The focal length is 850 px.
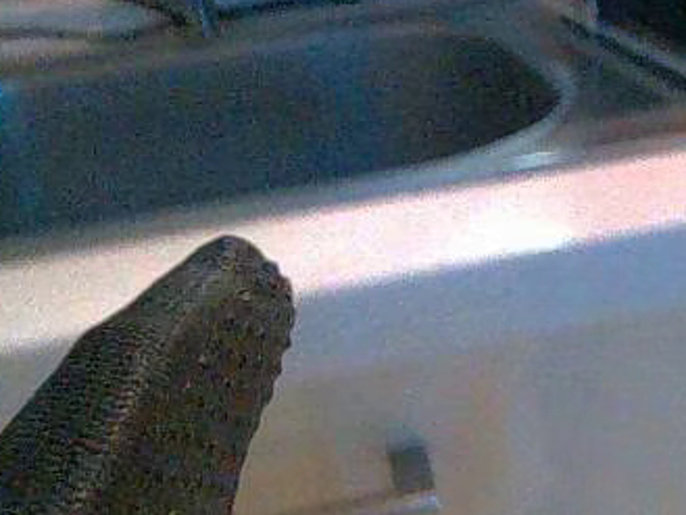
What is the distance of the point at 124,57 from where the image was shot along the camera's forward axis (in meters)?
0.693

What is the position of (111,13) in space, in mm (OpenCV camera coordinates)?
(-190, -203, 729)

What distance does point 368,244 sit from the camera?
0.304m

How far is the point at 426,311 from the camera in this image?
0.930ft

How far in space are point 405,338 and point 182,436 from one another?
0.210 meters

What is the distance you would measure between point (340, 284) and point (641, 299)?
0.347 feet

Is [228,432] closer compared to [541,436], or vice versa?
[228,432]

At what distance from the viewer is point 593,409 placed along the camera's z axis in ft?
1.045

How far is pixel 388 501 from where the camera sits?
31.8 cm

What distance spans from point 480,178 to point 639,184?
65 millimetres

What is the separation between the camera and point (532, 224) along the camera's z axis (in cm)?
29.9

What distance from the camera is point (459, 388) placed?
307 millimetres

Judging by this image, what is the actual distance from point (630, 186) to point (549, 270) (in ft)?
0.198

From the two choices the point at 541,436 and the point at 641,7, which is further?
the point at 641,7

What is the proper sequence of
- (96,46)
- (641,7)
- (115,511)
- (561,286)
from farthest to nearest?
(96,46) → (641,7) → (561,286) → (115,511)

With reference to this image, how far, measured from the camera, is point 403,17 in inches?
26.32

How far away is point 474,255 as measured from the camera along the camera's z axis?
285 mm

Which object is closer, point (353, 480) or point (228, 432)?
point (228, 432)

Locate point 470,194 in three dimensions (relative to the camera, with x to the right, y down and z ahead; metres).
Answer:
(0.051, -0.025, 0.330)

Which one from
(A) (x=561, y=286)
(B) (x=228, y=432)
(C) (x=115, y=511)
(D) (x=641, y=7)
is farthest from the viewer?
(D) (x=641, y=7)

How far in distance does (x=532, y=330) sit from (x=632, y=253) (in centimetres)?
4.4

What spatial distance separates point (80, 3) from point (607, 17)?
0.432 metres

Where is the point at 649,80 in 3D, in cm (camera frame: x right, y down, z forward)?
(16.2, -9.4, 42.5)
